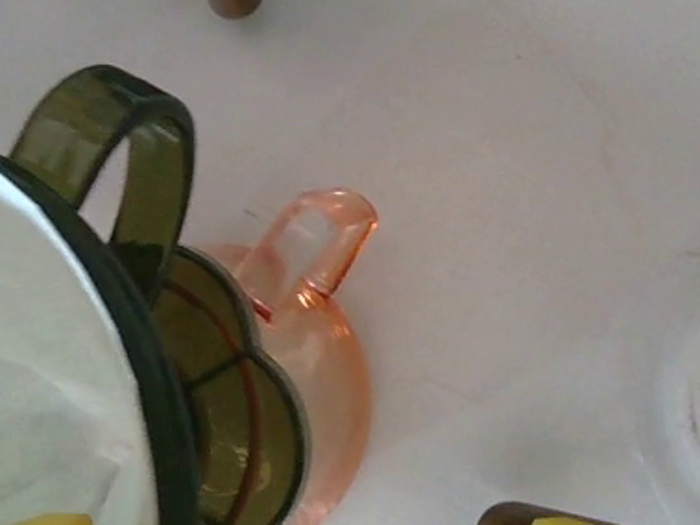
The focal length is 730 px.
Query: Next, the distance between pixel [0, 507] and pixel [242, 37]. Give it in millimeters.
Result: Roughly 191 mm.
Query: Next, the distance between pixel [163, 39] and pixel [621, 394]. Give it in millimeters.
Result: Roughly 200 mm.
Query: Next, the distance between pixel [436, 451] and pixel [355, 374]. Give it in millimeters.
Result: Roughly 37 mm.
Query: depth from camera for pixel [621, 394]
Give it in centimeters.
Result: Estimated at 23.1 cm.
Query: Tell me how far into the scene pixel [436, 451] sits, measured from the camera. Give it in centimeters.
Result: 23.8 cm from the camera.
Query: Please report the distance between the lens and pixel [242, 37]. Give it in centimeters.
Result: I'd estimate 26.2 cm.
